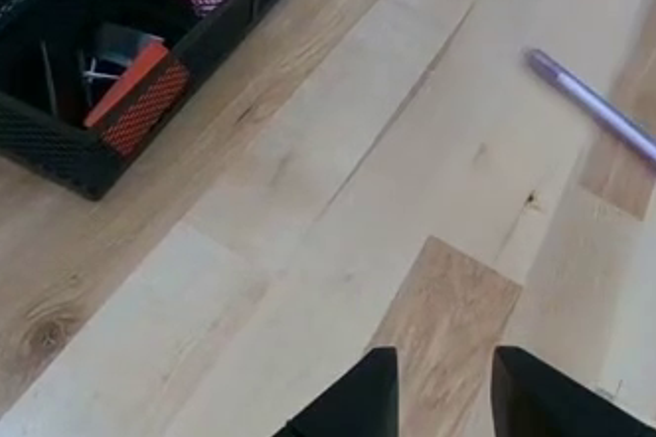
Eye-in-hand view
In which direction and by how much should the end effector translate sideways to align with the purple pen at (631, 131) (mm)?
It comes to 120 mm right.
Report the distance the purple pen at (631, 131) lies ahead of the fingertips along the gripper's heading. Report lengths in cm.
About 25.7 cm along the axis.
